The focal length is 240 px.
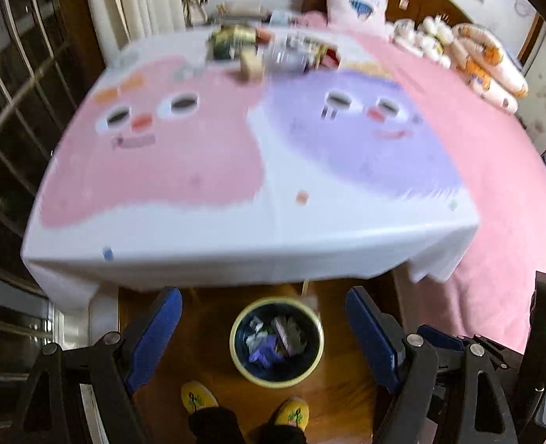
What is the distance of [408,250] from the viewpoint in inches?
11.77

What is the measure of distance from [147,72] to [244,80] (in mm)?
209

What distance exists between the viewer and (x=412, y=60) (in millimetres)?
894

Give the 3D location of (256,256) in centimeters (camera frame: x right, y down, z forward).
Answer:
(-1.6, 3.4, 23.6)

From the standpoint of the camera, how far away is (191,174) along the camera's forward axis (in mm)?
262

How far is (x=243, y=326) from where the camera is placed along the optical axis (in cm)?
66.0

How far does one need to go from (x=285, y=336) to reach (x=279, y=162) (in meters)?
0.596

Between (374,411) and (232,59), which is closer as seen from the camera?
(232,59)

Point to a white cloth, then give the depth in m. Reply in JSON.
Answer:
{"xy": [246, 180], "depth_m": 0.265}

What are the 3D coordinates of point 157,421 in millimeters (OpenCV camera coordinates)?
(-405, 721, 577)

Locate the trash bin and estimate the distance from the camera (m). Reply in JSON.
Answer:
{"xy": [277, 343], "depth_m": 0.704}

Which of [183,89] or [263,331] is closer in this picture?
[183,89]

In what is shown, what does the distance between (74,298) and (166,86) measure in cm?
39.0

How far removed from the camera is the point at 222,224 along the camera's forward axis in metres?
0.238

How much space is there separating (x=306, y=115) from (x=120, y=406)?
364 mm

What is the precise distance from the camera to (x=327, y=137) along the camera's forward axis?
0.309 meters

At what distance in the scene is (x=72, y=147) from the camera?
272 mm

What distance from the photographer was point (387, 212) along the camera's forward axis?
264 millimetres

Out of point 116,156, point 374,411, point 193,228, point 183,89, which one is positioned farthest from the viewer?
point 374,411
